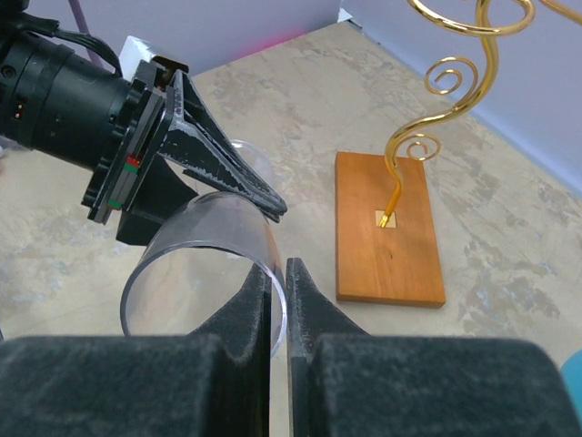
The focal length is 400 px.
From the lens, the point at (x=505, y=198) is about 0.551 m away.
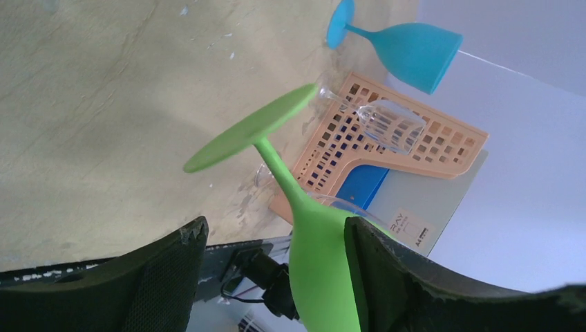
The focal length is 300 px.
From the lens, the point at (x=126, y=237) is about 0.294 m away.
